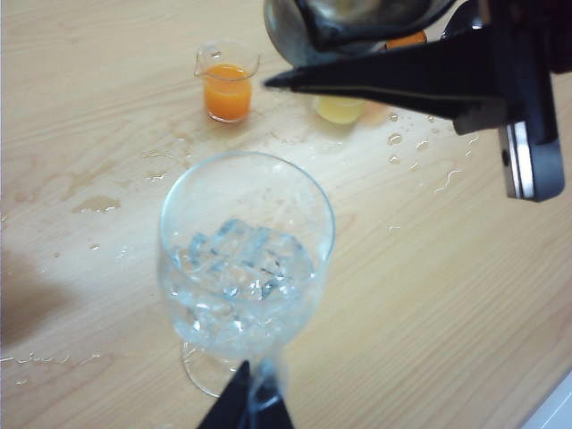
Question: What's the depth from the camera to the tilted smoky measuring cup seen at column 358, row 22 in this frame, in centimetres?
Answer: 12.2 centimetres

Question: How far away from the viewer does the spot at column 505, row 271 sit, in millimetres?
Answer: 395 millimetres

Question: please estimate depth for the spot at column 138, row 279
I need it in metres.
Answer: 0.334 metres

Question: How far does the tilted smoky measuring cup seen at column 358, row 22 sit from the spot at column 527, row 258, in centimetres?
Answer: 37.0 centimetres

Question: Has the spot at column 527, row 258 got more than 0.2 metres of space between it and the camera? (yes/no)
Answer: Yes

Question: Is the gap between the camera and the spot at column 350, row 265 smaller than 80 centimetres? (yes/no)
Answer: Yes

